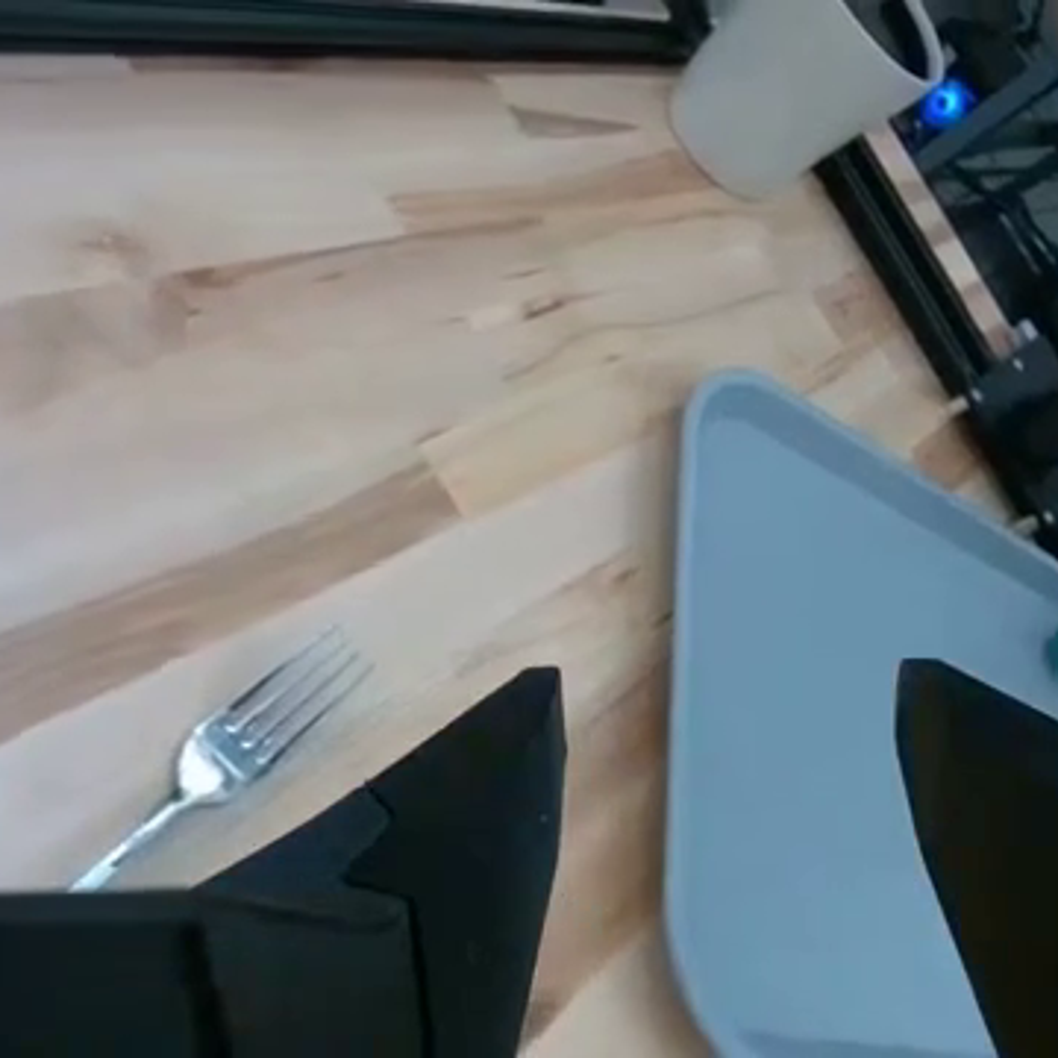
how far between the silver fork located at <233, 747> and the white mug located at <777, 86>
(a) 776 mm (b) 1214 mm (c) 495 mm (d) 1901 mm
(c)
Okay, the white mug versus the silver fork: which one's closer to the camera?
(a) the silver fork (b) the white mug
(a)
